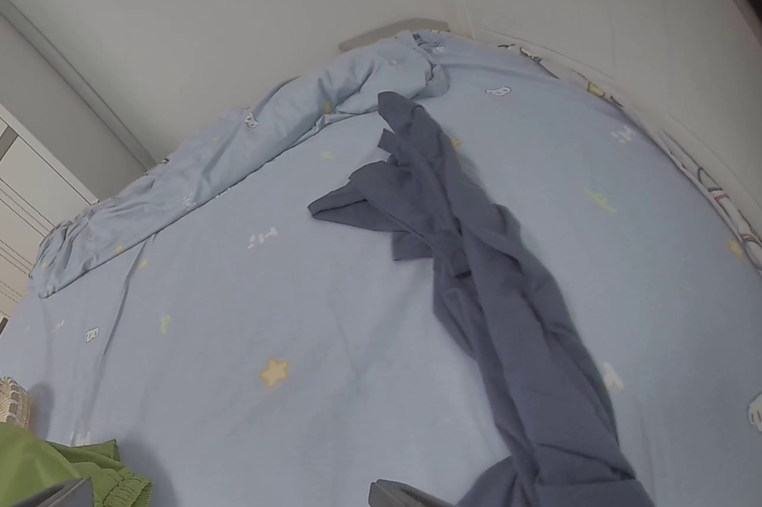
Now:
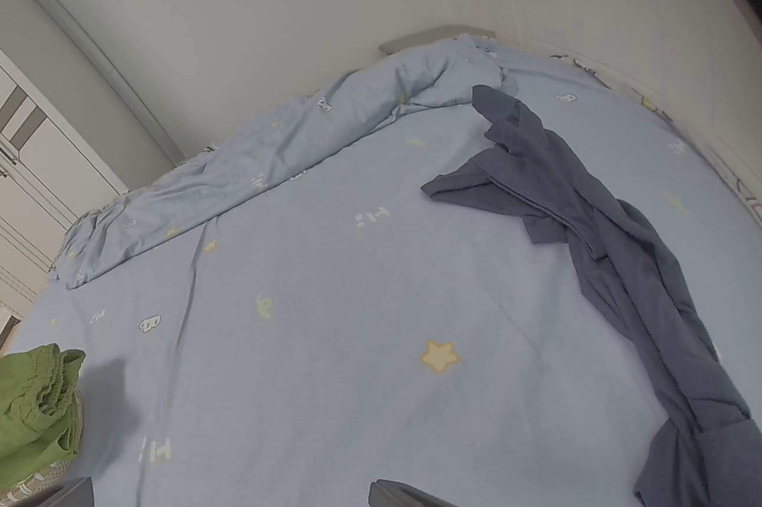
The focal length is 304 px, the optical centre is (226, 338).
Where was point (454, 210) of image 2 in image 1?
[331, 228]
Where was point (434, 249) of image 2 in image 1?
[301, 270]
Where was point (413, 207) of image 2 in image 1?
[298, 227]
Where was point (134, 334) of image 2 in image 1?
[79, 343]
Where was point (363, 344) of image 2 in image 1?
[221, 360]
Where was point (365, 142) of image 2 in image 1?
[285, 157]
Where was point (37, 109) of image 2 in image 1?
[9, 129]
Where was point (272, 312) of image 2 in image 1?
[169, 328]
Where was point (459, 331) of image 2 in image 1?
[296, 350]
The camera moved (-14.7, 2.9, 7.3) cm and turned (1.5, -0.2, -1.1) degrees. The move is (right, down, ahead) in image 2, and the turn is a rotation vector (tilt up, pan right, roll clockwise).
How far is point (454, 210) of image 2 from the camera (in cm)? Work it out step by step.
In image 1: (331, 228)
Lens distortion: too large to triangulate
Depth ≈ 32.0 cm
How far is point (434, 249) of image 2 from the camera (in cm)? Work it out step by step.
In image 1: (301, 270)
Lens distortion: too large to triangulate
Depth ≈ 30.8 cm
